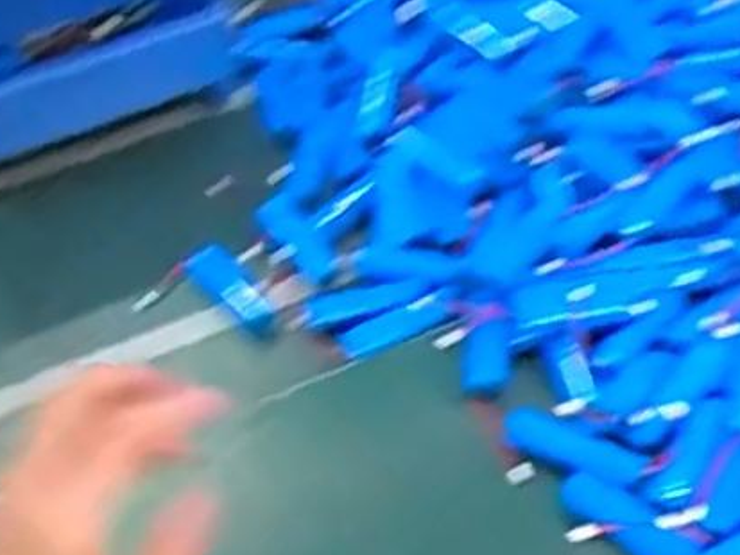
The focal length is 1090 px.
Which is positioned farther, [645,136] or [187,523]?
[645,136]

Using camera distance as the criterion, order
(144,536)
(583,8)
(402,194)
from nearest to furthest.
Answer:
1. (144,536)
2. (402,194)
3. (583,8)

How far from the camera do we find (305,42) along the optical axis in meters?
0.807

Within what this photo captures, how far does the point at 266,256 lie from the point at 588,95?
22.4cm

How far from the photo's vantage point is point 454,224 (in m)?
0.676

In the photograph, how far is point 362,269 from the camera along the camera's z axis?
2.201ft

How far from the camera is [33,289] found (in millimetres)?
726

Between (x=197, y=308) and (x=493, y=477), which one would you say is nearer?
(x=493, y=477)

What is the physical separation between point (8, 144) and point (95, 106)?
0.061 metres

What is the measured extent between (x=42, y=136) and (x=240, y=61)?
15.3cm

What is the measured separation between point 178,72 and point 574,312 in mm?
317

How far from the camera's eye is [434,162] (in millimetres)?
693

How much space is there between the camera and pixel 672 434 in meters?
0.552

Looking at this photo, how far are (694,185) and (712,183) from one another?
14mm

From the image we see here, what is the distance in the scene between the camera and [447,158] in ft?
2.267

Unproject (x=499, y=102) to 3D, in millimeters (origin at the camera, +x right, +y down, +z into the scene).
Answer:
(81, -110, 708)

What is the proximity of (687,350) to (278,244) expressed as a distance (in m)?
0.250

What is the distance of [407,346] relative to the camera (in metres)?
0.610

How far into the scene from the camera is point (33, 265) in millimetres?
723

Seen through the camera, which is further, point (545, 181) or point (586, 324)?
point (545, 181)

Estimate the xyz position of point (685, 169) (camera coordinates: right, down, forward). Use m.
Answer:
(0.185, -0.063, 0.659)

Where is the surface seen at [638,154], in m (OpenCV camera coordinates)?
(0.163, -0.074, 0.678)

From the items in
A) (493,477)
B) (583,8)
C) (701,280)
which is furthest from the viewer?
(583,8)
